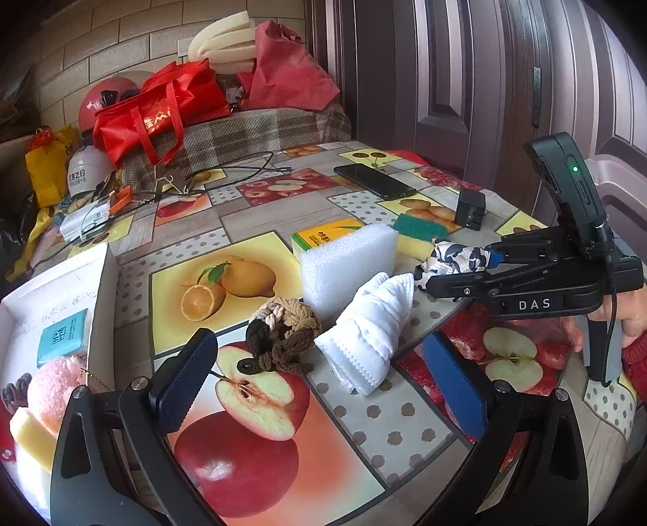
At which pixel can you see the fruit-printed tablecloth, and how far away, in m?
[251,259], 0.253 m

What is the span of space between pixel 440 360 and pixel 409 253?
178 mm

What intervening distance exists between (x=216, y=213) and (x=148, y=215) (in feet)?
0.524

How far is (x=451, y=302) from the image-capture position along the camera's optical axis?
0.198 m

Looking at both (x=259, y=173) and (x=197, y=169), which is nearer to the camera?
(x=259, y=173)

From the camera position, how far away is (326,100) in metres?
0.629

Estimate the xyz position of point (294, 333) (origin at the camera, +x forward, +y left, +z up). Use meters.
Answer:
(0.152, 0.016, -0.043)

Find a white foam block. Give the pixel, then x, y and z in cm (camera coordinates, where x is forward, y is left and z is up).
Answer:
(347, 263), at (17.7, -1.9, 0.1)

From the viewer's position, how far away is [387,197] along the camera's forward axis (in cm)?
37.0

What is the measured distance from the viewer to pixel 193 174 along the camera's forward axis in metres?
0.510

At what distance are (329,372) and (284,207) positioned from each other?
0.838ft

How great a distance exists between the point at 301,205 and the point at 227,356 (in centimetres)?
24.6

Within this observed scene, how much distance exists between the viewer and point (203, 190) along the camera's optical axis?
436 mm

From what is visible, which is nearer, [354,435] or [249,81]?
[354,435]

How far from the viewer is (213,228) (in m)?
0.309

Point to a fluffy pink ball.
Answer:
(53, 388)

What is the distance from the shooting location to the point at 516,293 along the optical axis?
11.2 centimetres

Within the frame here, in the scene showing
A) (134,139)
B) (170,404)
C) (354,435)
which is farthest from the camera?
(134,139)

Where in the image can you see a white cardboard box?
(103, 291)

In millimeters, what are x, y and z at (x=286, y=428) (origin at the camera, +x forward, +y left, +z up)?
(122, 20, -96)

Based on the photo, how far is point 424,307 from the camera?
0.195 metres

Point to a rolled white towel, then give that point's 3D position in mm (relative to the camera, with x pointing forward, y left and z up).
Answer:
(372,328), at (134, -29, -35)
